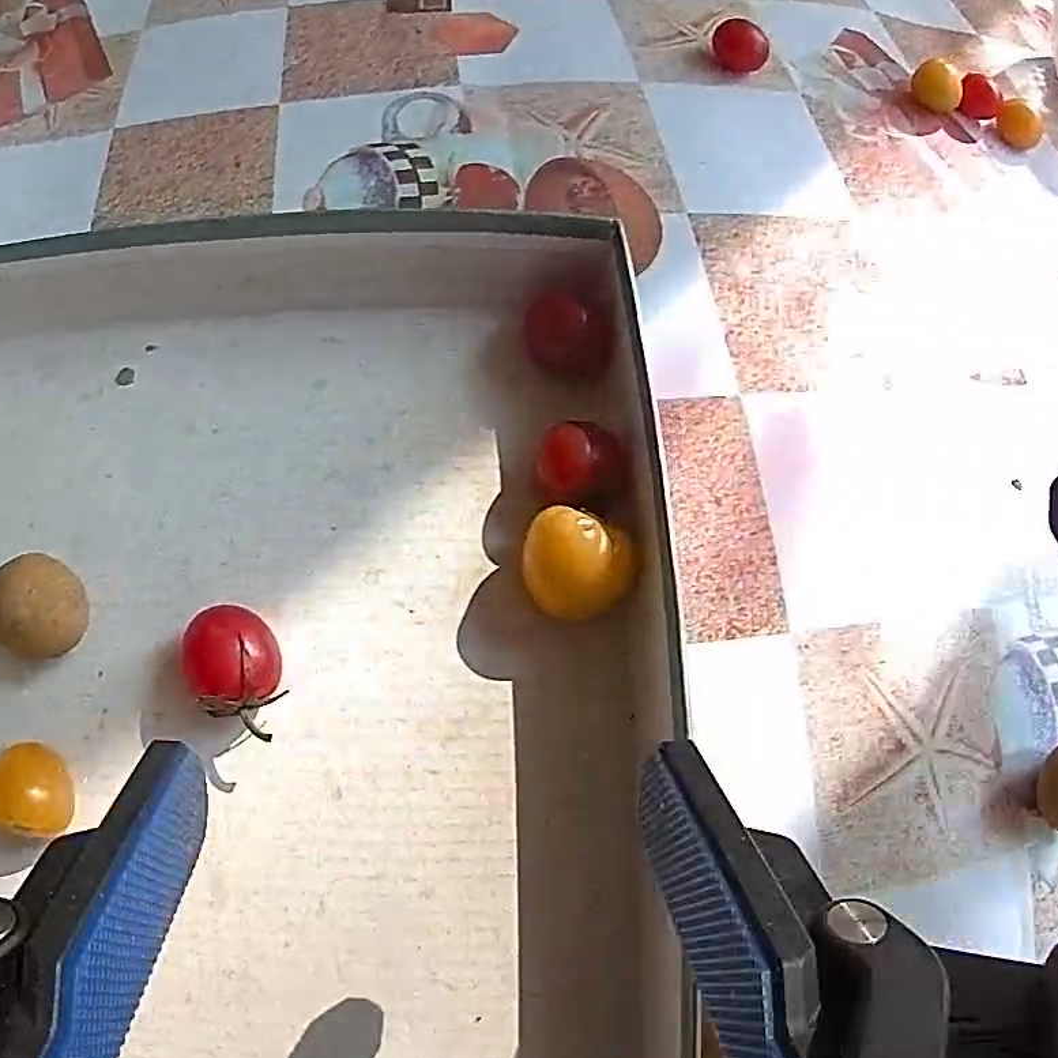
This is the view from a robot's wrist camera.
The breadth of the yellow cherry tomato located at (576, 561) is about 25 mm.
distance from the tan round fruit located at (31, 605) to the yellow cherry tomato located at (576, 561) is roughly 120 mm
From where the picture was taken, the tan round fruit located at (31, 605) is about 174 mm away.
